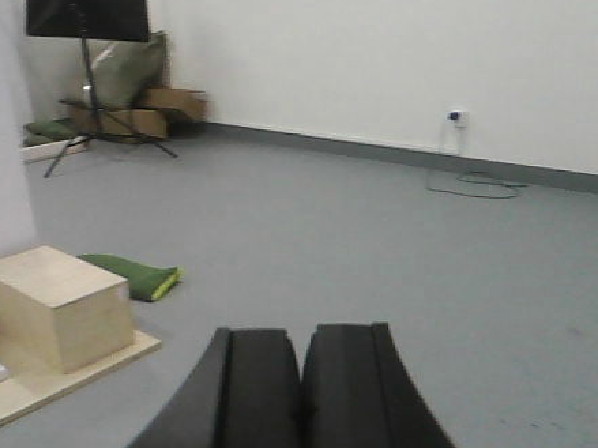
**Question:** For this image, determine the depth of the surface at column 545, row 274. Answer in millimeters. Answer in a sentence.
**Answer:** Seen from the camera, the surface at column 545, row 274 lies at a depth of 2301 millimeters.

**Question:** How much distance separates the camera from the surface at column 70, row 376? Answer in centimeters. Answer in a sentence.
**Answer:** The range from the camera to the surface at column 70, row 376 is 184 centimeters.

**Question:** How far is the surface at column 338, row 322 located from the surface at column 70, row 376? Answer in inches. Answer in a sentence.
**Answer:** The distance from the surface at column 338, row 322 to the surface at column 70, row 376 is 31 inches.

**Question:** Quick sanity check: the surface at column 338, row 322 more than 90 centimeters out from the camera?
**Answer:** Yes.

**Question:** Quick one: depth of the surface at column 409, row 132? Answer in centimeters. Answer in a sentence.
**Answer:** The depth of the surface at column 409, row 132 is 381 centimeters.

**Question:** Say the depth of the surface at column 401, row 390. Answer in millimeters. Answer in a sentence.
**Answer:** Seen from the camera, the surface at column 401, row 390 lies at a depth of 110 millimeters.

